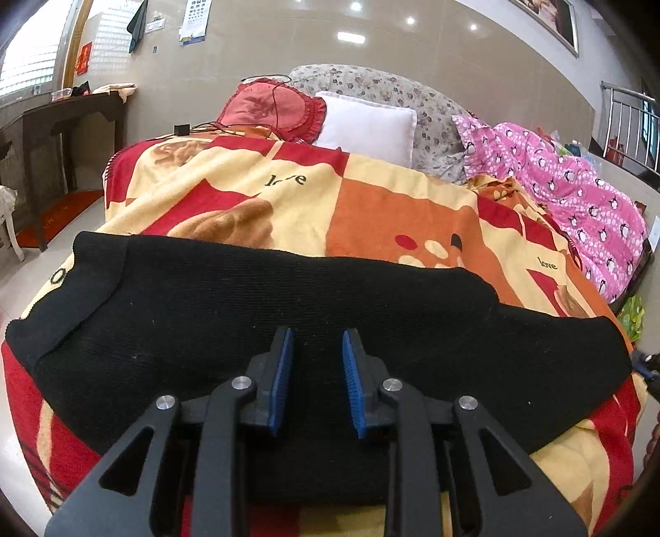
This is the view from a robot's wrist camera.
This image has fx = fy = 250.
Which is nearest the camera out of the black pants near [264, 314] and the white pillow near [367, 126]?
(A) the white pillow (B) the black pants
B
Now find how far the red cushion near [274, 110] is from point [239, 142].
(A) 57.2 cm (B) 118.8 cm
A
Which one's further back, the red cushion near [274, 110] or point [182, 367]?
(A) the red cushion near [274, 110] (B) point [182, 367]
A
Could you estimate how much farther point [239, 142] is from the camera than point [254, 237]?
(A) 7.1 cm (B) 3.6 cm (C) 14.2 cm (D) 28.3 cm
C
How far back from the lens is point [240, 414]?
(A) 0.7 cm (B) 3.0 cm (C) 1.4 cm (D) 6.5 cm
D
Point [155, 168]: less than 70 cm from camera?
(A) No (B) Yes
B
